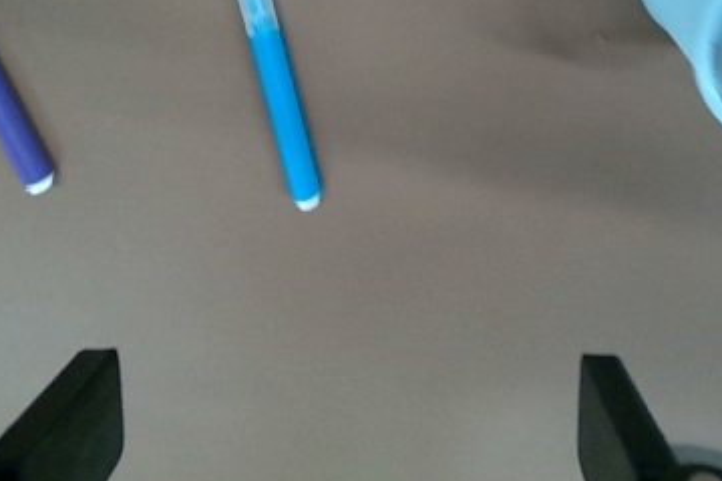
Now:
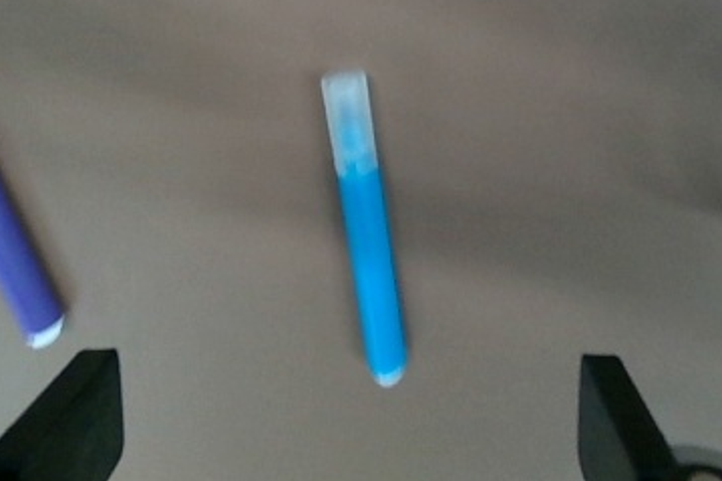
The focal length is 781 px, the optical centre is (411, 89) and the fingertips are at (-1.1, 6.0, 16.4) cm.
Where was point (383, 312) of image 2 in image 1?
[297, 150]
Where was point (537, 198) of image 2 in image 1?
[407, 49]
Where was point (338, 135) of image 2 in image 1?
[244, 3]
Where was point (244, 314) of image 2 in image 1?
[192, 161]
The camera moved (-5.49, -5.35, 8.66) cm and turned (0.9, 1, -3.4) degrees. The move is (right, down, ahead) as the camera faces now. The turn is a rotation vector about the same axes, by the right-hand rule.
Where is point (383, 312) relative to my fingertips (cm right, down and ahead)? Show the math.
Match in image 1: (297, 150)
Lens distortion: small
Corrected for the turn = (297, 150) rotated by (-0.9, -1, 3.4) degrees = (279, 155)
Parallax in y = 155 - 312 = -157 px
Pixels from centre = 155 - 89 = 66 px
Depth = (focal length * move down - pixels from centre * move ahead) / parallax = (781 * (-5.35) - 66 * 8.66) / (-157) = (-4178.35 - 571.56) / (-157) = -4749.91 / (-157) = 30.3 cm
Right of the camera = (x - centre x) * depth / focal length = (383 - 411) * 30.3 / 781 = -1.1 cm
Down from the camera = (y - centre y) * depth / focal length = (312 - 89) * 30.3 / 781 = 8.7 cm
Offset = (right, down, depth) - fingertips = (-1.1, 8.7, 30.3) - (-1.1, 6.0, 16.4) = (0.0, 2.7, 13.9) cm
Is that point where the fingertips would close? no
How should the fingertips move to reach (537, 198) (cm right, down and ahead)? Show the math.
Match in image 1: (407, 49)
Lens distortion: small
Corrected for the turn = (407, 49) rotated by (-0.9, -1, 3.4) degrees = (395, 61)
Parallax in x = 395 - 537 = -142 px
Pixels from centre = 395 - 411 = -16 px
Depth = (focal length * move right - pixels from centre * move ahead) / parallax = (781 * (-5.49) - (-16) * 8.66) / (-142) = (-4287.69 - (-138.56)) / (-142) = -4149.13 / (-142) = 29.2 cm
Right of the camera = (x - centre x) * depth / focal length = (537 - 411) * 29.2 / 781 = 4.7 cm
Down from the camera = (y - centre y) * depth / focal length = (198 - 89) * 29.2 / 781 = 4.1 cm
Offset = (right, down, depth) - fingertips = (4.7, 4.1, 29.2) - (-1.1, 6.0, 16.4) = (5.8, -1.9, 12.8) cm
Is that point where the fingertips would close? no
